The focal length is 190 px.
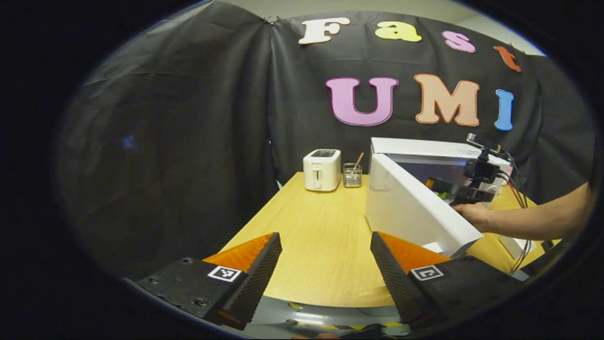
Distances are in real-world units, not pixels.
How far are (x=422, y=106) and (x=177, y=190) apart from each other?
1.049m

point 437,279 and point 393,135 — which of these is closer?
point 437,279

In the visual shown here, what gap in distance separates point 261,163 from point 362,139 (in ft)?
1.699

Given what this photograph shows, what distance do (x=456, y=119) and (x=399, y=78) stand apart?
0.349 meters

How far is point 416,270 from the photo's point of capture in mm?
67

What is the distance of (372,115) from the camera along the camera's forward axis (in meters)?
0.742

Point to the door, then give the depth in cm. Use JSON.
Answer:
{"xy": [412, 210], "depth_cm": 23.1}

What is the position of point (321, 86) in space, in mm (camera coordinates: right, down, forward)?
(78, -445, 768)

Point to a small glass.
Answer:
(351, 174)

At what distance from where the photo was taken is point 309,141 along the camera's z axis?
90.6cm

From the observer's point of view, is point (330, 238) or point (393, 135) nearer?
point (330, 238)

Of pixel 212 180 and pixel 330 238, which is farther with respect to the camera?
pixel 212 180

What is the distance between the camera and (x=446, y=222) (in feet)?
0.497

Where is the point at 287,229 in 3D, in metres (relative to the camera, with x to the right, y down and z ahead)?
(-0.044, 0.191, 0.496)

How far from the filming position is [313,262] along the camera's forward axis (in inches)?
14.21

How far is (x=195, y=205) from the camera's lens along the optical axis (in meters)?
0.593

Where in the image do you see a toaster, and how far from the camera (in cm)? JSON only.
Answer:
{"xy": [321, 169], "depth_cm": 67.2}

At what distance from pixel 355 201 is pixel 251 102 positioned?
0.667m

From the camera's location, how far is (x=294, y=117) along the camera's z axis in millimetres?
878

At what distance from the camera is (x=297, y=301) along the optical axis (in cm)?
25.7
